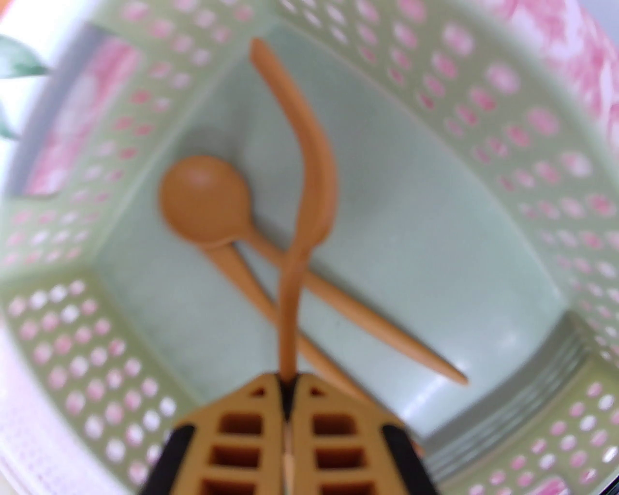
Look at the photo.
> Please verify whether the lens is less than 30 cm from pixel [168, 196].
Yes
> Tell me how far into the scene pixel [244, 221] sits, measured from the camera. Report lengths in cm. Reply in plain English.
The camera is separated from pixel [244, 221] by 14.3 cm.
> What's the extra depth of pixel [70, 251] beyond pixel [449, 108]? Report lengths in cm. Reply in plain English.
Pixel [70, 251] is more remote from the camera than pixel [449, 108] by 5.8 cm.
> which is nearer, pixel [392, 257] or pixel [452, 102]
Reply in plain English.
For pixel [392, 257] versus pixel [452, 102], closer to the camera is pixel [452, 102].
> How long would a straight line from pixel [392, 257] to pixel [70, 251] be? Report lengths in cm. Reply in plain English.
The segment joining pixel [392, 257] and pixel [70, 251] has a length of 17.4 cm.
